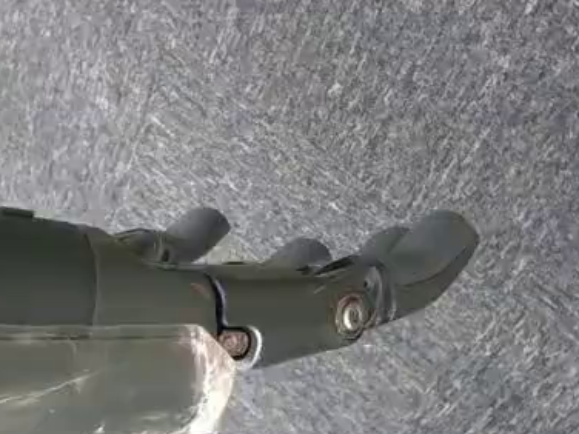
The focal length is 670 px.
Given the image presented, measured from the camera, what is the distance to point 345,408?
0.862 meters

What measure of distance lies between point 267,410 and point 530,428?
1.224ft

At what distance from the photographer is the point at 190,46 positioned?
0.784m

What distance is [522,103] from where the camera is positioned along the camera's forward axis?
23.25 inches

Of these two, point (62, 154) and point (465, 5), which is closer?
point (465, 5)

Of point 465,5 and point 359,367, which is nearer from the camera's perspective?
point 465,5

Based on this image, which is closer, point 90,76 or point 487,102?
point 487,102

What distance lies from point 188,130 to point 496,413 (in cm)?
48.7

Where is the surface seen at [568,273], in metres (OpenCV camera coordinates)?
(0.261, 0.052, 0.626)

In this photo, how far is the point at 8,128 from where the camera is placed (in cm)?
106.3

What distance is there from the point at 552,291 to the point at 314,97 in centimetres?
30.8

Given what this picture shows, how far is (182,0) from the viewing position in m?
0.765

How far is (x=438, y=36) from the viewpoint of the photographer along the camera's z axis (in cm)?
61.0

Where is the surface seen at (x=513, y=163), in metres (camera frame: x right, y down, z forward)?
(0.208, -0.050, 0.617)

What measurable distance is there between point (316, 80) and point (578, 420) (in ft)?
1.428

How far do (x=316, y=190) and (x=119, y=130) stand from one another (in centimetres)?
31.8

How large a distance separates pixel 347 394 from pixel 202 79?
1.408 ft

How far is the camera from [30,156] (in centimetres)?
105.4

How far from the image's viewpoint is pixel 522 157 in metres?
0.609

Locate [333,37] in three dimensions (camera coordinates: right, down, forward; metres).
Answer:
(0.045, -0.184, 0.671)

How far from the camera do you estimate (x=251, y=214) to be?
83.0cm
